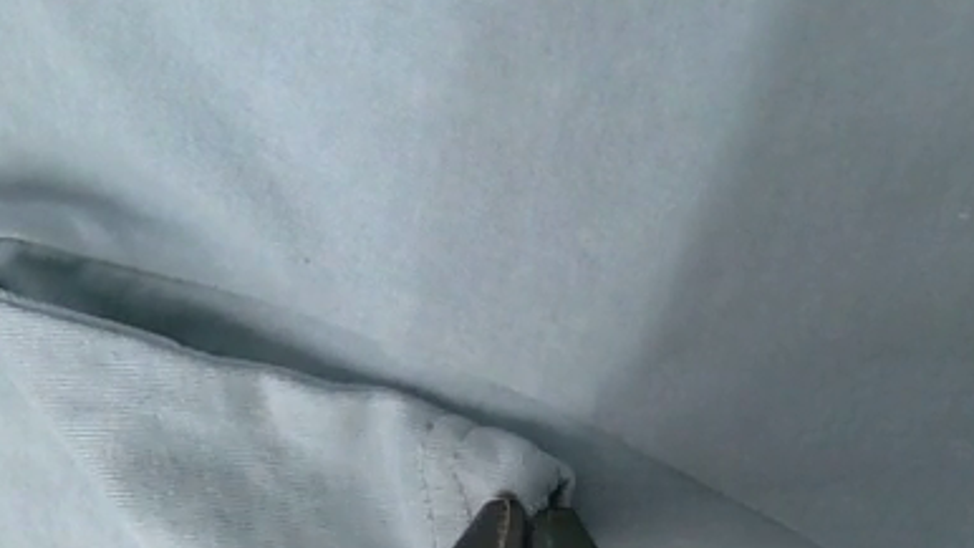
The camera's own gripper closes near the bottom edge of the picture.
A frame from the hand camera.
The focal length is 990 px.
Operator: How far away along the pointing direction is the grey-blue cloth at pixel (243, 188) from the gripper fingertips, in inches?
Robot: The grey-blue cloth at pixel (243, 188): 1.9in.
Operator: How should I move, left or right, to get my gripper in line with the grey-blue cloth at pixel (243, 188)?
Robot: Hmm, left.
